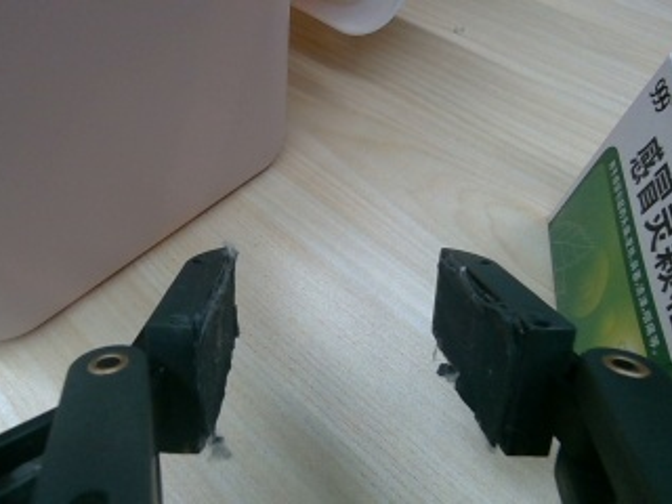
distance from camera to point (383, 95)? 237 millimeters
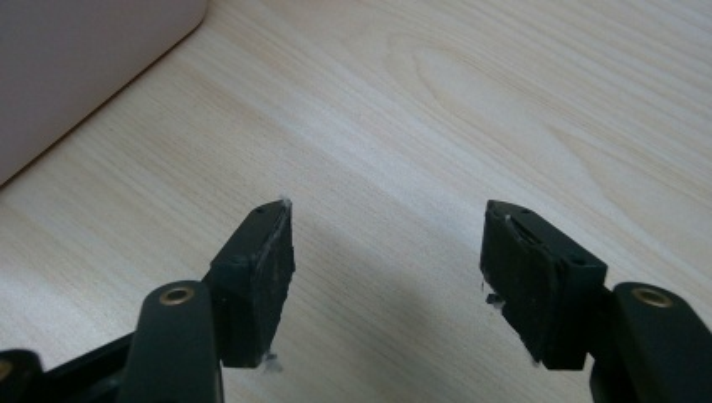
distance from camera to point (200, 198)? 133 millimeters
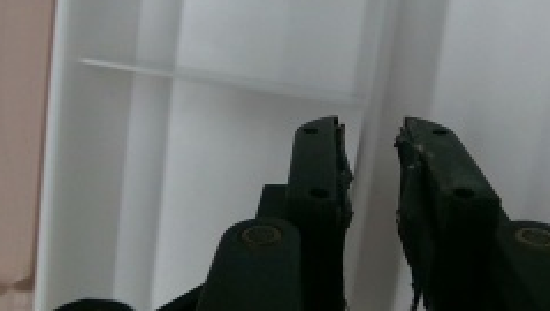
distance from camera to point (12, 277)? 197 millimeters
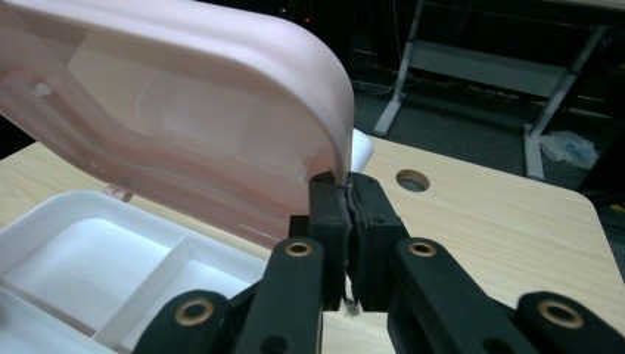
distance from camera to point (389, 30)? 2011 millimeters
